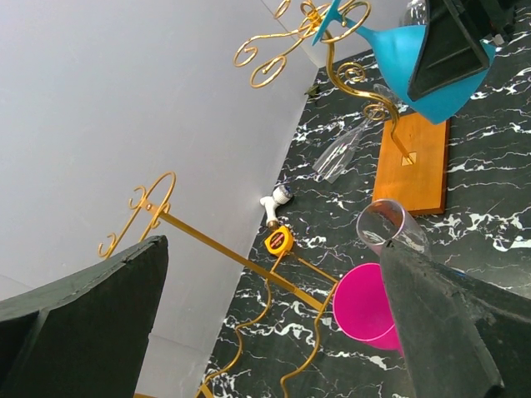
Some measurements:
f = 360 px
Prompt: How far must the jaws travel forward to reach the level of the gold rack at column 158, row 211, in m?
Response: about 0.178 m

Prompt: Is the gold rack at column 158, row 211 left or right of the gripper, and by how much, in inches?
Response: left: 5.4 in

